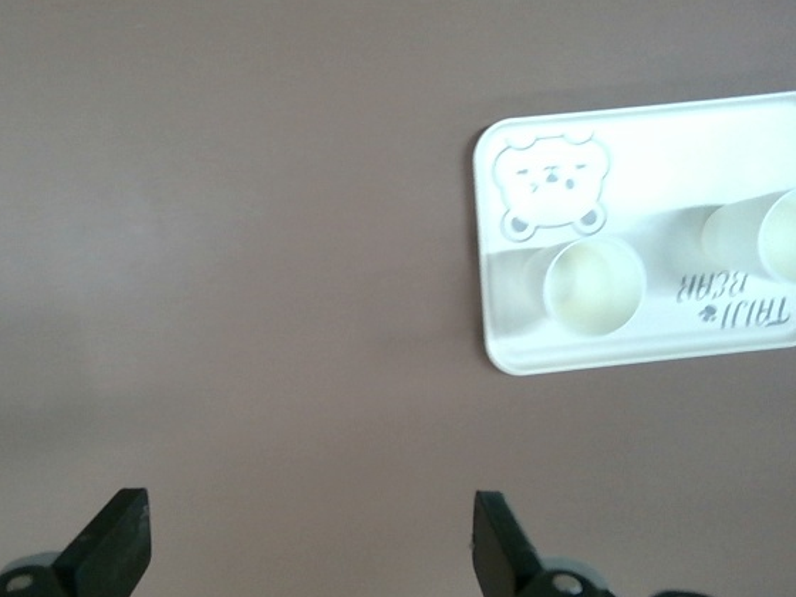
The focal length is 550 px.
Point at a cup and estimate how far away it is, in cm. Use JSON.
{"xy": [589, 283], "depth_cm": 49.1}
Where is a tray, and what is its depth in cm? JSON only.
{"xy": [636, 176], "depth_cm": 47.9}
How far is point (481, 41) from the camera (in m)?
0.463
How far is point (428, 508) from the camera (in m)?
0.517
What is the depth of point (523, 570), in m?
0.114
